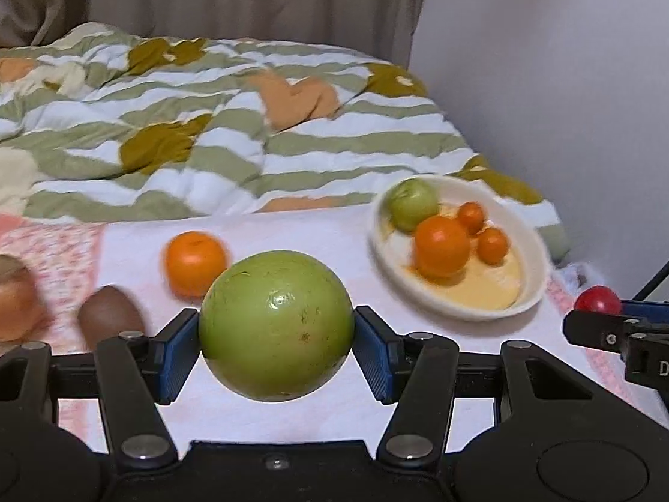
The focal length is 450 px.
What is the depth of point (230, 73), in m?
1.10
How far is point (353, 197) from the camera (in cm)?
72.6
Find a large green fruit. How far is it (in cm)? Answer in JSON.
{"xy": [277, 316], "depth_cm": 12.3}
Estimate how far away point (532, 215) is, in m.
0.66
